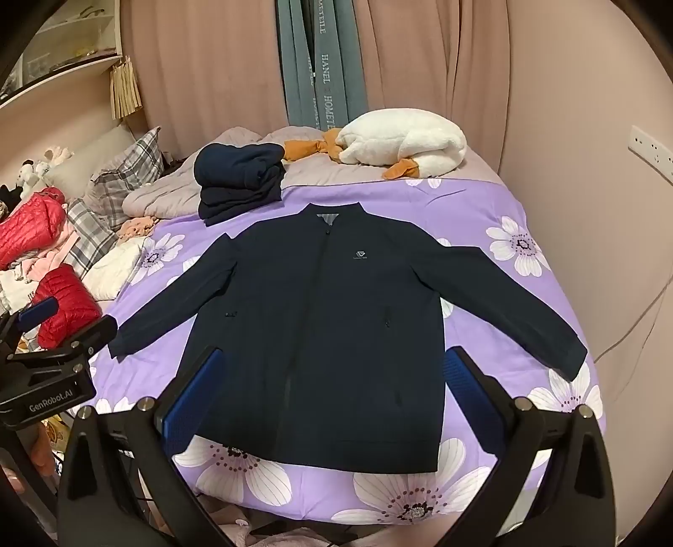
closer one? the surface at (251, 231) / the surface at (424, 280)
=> surface at (424, 280)
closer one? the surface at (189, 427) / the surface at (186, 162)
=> surface at (189, 427)
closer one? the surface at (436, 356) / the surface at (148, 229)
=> surface at (436, 356)
